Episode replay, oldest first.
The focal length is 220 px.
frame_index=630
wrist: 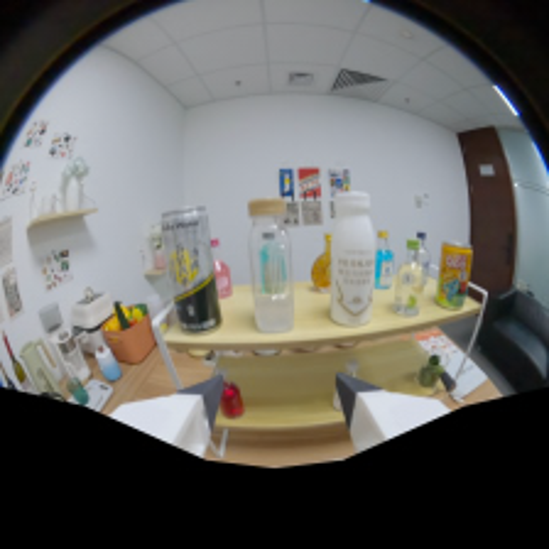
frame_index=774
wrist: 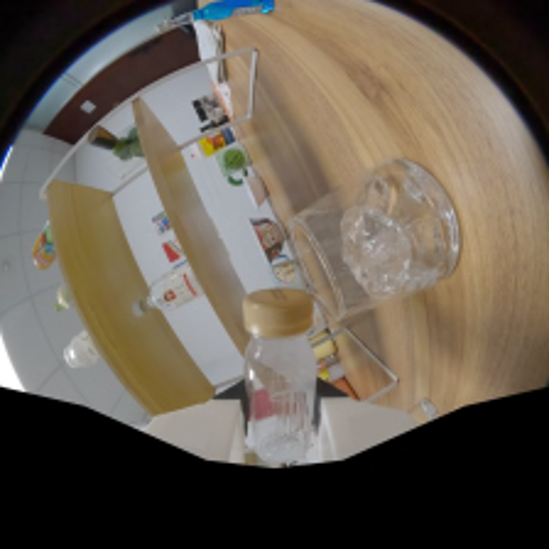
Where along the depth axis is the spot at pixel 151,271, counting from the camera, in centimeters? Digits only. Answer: 193.2
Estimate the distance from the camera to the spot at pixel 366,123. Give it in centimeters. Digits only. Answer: 10.6
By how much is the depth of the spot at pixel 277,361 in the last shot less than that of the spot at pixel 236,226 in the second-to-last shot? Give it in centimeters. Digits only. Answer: 191.4
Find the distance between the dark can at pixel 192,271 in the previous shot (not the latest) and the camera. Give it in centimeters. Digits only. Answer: 21.6
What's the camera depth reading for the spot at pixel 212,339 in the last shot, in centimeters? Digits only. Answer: 214.5
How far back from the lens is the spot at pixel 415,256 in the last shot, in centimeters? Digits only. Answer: 8.4
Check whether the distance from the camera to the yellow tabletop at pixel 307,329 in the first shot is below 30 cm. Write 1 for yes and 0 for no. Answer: 1
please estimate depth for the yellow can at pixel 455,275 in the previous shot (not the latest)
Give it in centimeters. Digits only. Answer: 21.4
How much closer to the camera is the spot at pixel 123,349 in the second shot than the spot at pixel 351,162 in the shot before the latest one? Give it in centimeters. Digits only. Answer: 158.7
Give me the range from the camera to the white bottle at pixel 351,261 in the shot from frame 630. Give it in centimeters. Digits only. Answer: 21.3
